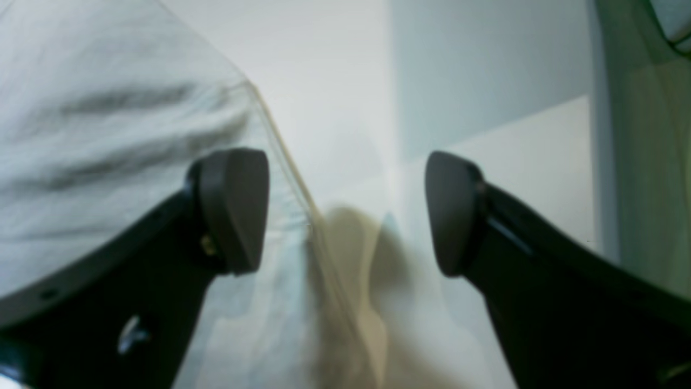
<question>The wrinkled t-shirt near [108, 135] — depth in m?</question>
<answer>about 0.157 meters</answer>
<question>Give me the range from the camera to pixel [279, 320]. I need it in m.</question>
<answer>about 0.134 meters</answer>
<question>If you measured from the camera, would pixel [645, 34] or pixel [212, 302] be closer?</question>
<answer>pixel [212, 302]</answer>
